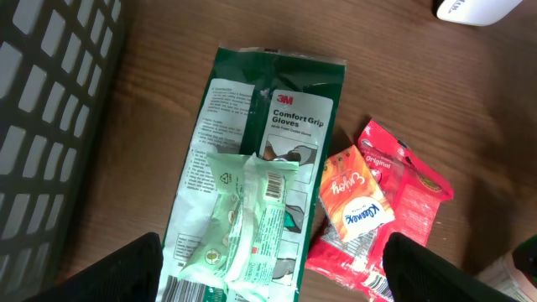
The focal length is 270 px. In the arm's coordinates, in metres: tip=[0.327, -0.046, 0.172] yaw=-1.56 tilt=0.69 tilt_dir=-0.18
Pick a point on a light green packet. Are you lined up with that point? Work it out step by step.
Light green packet: at (232, 262)
Where the gripper would land, going straight down: (243, 227)
Gap right in the picture: about -0.008 m
Gap up in the picture: about -0.028 m
Picture right, in the arm's axes = (cos(yaw), sin(yaw)) = (cos(-1.56), sin(-1.56)) = (0.011, -1.000)
Picture up, in the arm's axes = (-sin(yaw), cos(yaw)) = (1.000, 0.011)
Move = gap right * picture right + gap up * picture up = -0.008 * (0.011, -1.000) + (-0.028) * (1.000, 0.011) = (-0.028, 0.008) m
Goal = tip + move = (0.327, -0.046) + (-0.028, 0.008) = (0.299, -0.038) m
Distance to move = sqrt((-0.028)^2 + 0.008^2) = 0.029 m
Lined up (within 0.02 m)? 0.029 >= 0.02, so no
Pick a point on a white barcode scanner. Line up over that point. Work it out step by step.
White barcode scanner: at (480, 13)
Where the gripper would land, going straight down: (243, 227)
Gap right in the picture: about 0.284 m
Gap up in the picture: about 0.253 m
Picture right, in the arm's axes = (cos(yaw), sin(yaw)) = (cos(-1.56), sin(-1.56)) = (0.011, -1.000)
Picture up, in the arm's axes = (-sin(yaw), cos(yaw)) = (1.000, 0.011)
Move = gap right * picture right + gap up * picture up = 0.284 * (0.011, -1.000) + 0.253 * (1.000, 0.011) = (0.256, -0.281) m
Goal = tip + move = (0.327, -0.046) + (0.256, -0.281) = (0.583, -0.327) m
Distance to move = sqrt(0.256^2 + (-0.281)^2) = 0.380 m
Lined up to begin with (within 0.02 m)? 0.380 >= 0.02, so no
